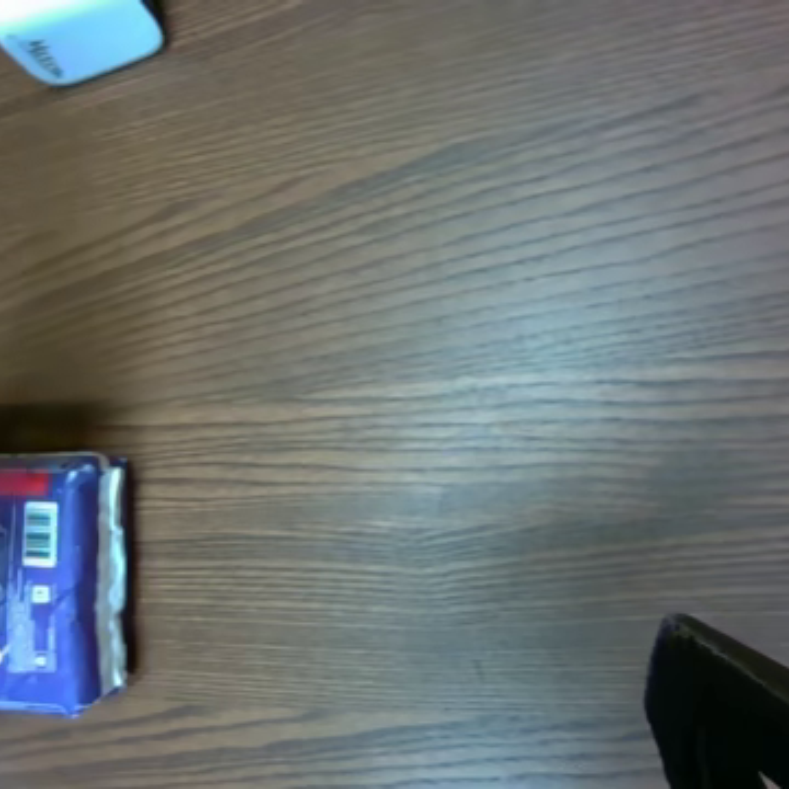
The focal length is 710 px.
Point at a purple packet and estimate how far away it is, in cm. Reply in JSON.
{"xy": [12, 544], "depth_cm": 37.2}
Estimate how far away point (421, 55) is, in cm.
37.3
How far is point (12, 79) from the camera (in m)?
0.463
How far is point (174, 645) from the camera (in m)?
0.399
